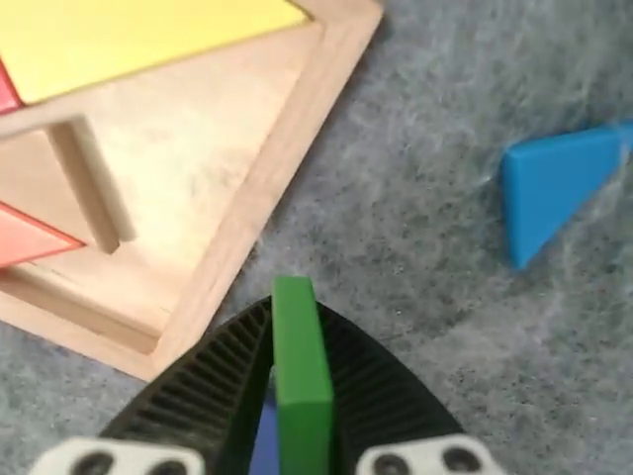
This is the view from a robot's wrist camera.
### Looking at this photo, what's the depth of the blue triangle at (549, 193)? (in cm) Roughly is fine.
Roughly 12 cm from the viewpoint.

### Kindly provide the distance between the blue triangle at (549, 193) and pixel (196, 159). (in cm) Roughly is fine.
Looks like 9 cm.

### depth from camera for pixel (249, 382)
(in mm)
Close to 97 mm.

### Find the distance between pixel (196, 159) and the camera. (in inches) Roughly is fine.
Somewhere near 5 in.

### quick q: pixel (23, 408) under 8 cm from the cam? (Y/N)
N.

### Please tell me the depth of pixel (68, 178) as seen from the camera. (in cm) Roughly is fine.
About 12 cm.

